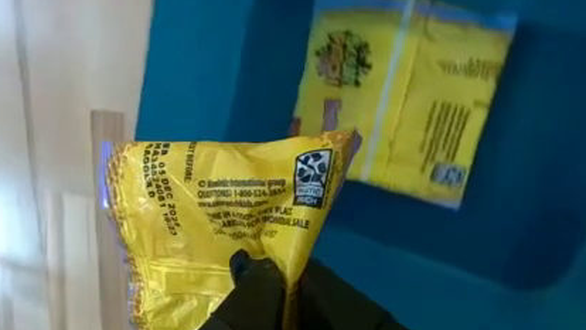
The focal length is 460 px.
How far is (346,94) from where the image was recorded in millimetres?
200

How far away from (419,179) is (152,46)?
4.73 inches

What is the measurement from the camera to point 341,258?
0.23m

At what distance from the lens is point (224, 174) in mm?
104

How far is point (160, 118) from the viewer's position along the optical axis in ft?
0.58

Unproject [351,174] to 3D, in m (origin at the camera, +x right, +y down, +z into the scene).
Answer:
(0.025, 0.005, 0.204)

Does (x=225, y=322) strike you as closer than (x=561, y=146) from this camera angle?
Yes

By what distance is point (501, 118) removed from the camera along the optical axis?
0.647 feet

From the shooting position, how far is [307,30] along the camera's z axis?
210mm

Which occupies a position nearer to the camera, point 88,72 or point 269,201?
point 269,201

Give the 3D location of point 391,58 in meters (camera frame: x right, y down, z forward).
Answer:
(0.039, -0.043, 0.194)

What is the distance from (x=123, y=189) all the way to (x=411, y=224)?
5.65 inches

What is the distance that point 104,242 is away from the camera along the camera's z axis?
0.876ft

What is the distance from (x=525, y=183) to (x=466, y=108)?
1.62 inches

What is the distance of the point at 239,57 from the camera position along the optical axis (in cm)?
22.1

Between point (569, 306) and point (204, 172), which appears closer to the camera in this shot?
point (204, 172)

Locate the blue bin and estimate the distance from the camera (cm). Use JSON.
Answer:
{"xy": [581, 264], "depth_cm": 20.0}

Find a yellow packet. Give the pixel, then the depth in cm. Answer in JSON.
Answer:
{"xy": [211, 207], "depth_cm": 10.5}

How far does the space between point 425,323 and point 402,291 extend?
19mm
